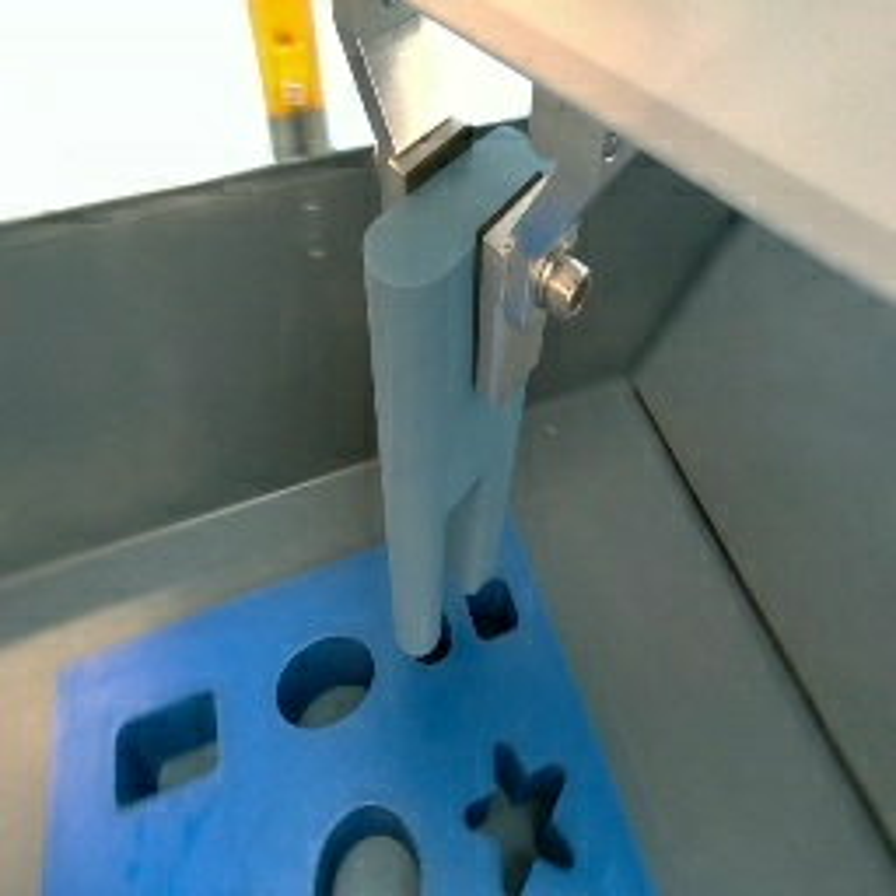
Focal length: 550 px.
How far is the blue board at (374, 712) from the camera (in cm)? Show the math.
Physical size ~ 23.5 cm
Opposite edges: (57, 712), (582, 712)
Size in the image = 582 - 57 = 525 px
Depth = focal length * physical size / size in the image = 550 * 23.5 / 525 = 24.6 cm
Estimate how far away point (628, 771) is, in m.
0.283
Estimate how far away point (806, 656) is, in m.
0.299
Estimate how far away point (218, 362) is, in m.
0.310
